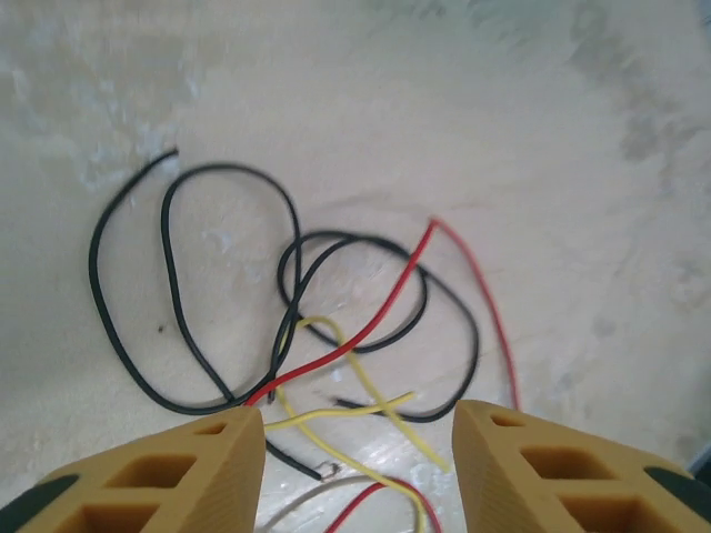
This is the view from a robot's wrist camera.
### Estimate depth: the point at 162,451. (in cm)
7.2 centimeters

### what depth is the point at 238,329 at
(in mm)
203 millimeters

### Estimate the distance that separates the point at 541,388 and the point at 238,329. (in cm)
19.6 centimeters

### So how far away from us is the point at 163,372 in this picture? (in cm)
18.7 centimeters

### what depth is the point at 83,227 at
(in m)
0.184 meters

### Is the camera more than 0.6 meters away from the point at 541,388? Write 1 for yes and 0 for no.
0

